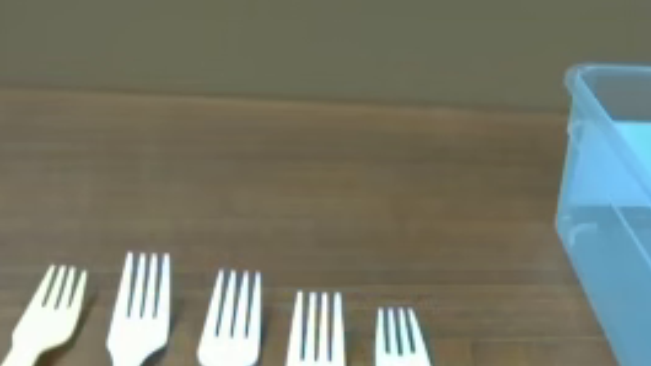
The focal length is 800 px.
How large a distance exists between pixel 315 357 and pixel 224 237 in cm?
11.4

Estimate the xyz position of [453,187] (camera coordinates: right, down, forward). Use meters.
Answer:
(0.084, 0.003, 0.521)

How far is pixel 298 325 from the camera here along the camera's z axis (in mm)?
390

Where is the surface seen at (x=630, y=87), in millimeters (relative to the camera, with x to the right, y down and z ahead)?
(175, -55, 449)

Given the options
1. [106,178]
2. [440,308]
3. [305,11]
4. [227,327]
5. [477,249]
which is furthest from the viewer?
[305,11]

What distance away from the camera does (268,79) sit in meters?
0.630

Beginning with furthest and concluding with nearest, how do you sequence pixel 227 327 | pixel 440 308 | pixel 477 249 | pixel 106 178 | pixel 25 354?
pixel 106 178, pixel 477 249, pixel 440 308, pixel 227 327, pixel 25 354

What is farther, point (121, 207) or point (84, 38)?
point (84, 38)

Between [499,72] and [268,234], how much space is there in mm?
262

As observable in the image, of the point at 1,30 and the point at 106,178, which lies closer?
the point at 106,178

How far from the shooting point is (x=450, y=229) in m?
0.475

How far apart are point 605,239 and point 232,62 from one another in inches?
13.23

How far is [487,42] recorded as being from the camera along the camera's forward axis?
0.613 meters

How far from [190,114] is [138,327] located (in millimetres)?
253

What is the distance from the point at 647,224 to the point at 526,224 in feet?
0.492

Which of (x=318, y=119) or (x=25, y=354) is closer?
(x=25, y=354)

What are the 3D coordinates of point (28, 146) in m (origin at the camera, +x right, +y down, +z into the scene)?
(-0.199, -0.025, 0.546)

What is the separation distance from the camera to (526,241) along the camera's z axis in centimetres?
46.7

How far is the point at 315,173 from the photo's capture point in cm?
52.9

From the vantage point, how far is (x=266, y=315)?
39.7 centimetres

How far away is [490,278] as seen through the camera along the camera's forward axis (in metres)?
0.433

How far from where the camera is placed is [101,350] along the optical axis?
1.214 feet
